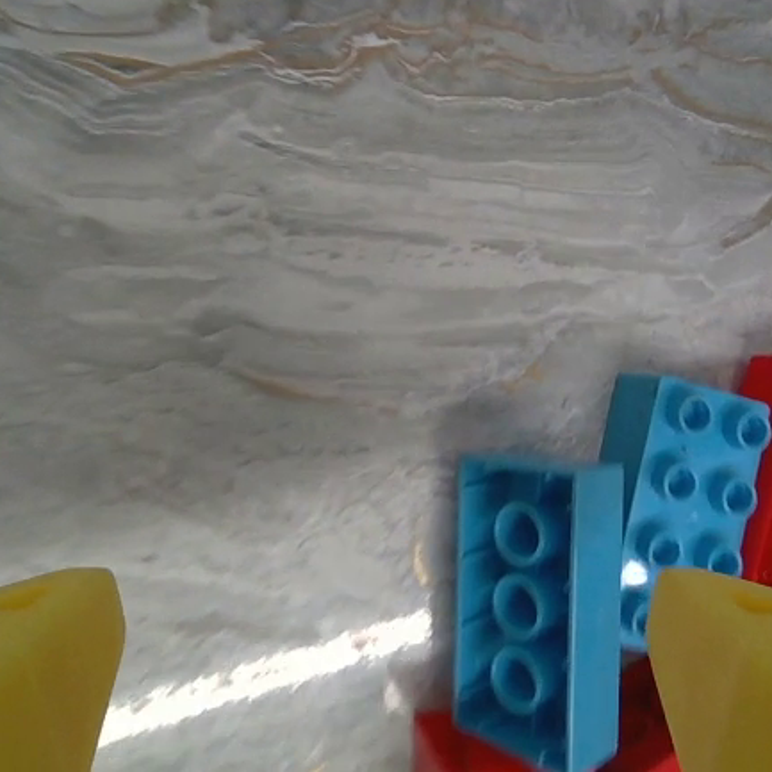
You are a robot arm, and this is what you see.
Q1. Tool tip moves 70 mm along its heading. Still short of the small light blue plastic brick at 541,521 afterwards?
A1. Nope.

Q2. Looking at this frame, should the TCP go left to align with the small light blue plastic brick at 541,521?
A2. Nope.

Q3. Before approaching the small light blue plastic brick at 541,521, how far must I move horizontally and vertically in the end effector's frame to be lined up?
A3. Right: 34 mm / down: 27 mm.

